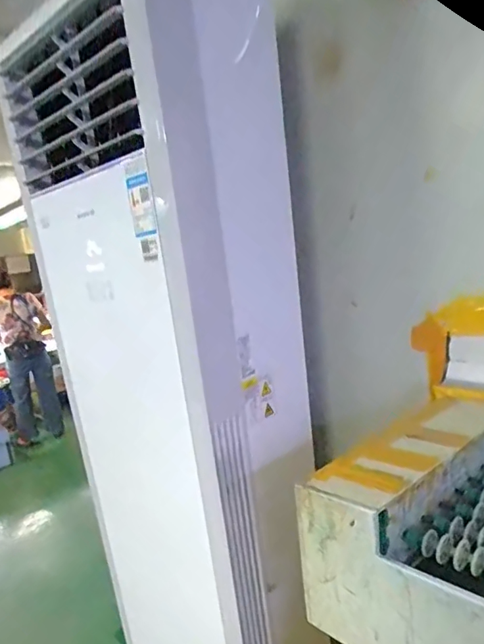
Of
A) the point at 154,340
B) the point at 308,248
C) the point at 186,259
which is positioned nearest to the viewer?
the point at 186,259

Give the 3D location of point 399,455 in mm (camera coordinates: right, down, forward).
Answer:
(281, 246, 870)

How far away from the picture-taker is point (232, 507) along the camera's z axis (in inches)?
44.93

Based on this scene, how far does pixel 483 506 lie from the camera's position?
2.626 ft

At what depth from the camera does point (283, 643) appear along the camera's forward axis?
1294 mm

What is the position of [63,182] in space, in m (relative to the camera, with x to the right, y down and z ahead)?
(-0.483, -0.361, 1.352)

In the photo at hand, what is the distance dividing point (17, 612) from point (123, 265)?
1.944 metres

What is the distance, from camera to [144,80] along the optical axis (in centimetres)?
103.7

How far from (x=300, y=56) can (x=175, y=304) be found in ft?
2.819

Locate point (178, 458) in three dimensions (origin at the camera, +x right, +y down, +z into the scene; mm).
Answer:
(-232, 499, 1692)

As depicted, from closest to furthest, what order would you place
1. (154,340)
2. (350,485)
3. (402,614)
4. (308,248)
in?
(402,614) < (350,485) < (154,340) < (308,248)

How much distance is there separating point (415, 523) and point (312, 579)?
0.648 feet

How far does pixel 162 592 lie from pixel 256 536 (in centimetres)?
77.3

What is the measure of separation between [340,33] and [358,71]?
114 millimetres

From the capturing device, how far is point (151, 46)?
1.021 metres

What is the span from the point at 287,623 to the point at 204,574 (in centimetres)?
47.4

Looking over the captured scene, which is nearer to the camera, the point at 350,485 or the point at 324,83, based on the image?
the point at 350,485

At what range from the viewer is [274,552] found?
4.213 ft

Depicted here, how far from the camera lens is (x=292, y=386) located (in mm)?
1270

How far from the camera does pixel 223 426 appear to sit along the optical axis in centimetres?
112.3

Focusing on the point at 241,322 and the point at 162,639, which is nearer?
the point at 241,322

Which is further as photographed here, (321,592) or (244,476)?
(244,476)

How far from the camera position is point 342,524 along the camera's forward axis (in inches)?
28.52
